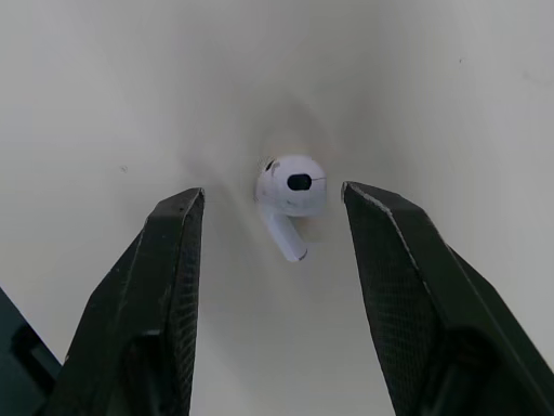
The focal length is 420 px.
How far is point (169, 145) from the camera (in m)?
0.11
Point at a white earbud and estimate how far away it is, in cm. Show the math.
Position in the image: (291, 182)
Edge pixels: (290, 155), (290, 260)
Span in the image = 260 - 155 = 105 px
Physical span ≈ 2.7 cm
Distance = focal length * physical span / span in the image = 420 * 2.7 / 105 = 10.8 cm
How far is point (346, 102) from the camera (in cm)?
10.8
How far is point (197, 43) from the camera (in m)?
0.10
